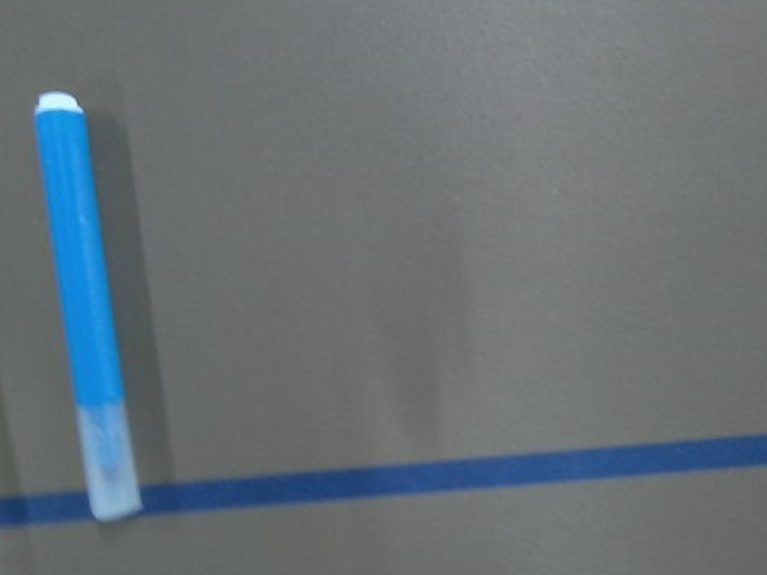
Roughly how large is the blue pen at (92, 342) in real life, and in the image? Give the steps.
Actual size ≈ 13.9 cm
Edges: (56, 91), (117, 516)
Apparent size = √((117 - 56)² + (516 - 91)²) = 429 px
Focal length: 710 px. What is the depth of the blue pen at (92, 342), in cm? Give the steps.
Depth = focal length × actual size / apparent size = 710 × 13.9 / 429 = 23.0 cm
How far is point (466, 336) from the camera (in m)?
0.24
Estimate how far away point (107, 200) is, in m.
0.24
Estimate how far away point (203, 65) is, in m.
0.24
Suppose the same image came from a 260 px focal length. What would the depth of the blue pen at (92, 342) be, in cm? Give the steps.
Depth = focal length × actual size / apparent size = 260 × 13.9 / 429 = 8.4 cm
